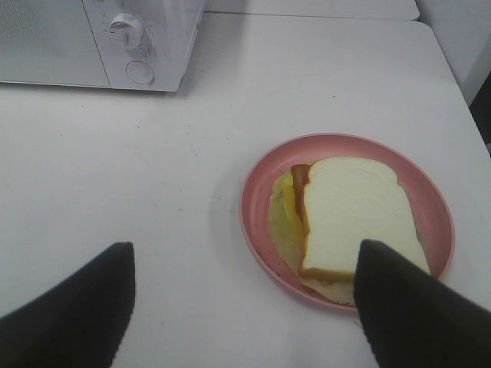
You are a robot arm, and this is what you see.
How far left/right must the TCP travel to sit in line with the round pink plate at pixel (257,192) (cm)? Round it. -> Probably 2 centimeters right.
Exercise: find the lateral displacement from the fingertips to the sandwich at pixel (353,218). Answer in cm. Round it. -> That's 10 centimeters right.
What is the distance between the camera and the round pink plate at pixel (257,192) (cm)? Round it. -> Estimated at 42 centimeters.
